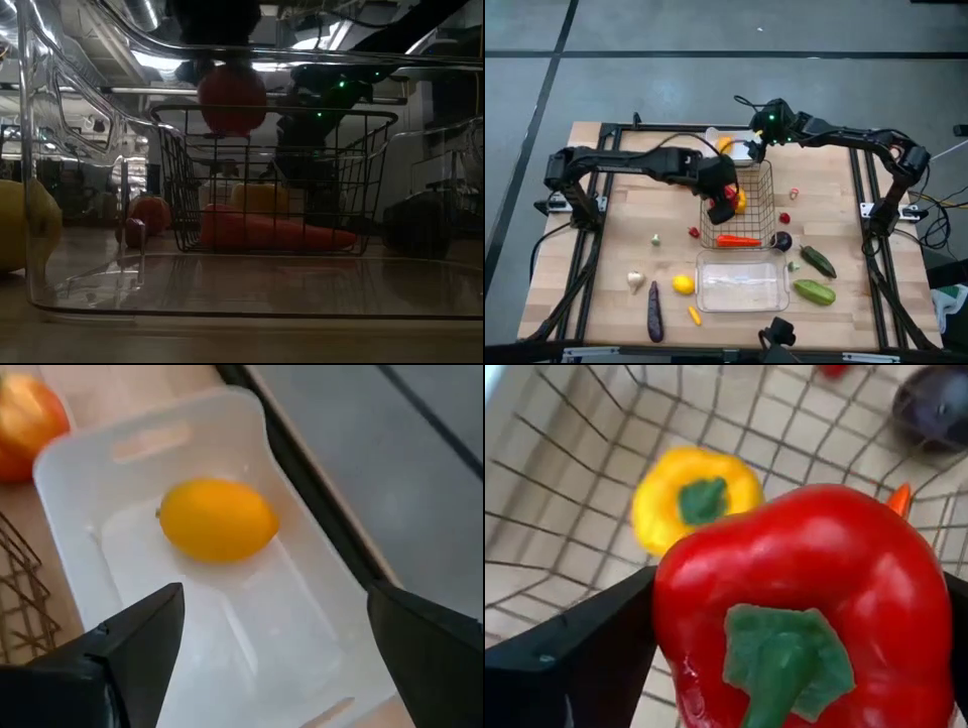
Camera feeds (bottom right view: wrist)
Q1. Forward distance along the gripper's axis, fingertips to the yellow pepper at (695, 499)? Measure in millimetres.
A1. 109

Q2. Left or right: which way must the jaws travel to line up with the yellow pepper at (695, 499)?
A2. left

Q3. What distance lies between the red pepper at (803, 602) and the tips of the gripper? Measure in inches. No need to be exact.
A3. 1

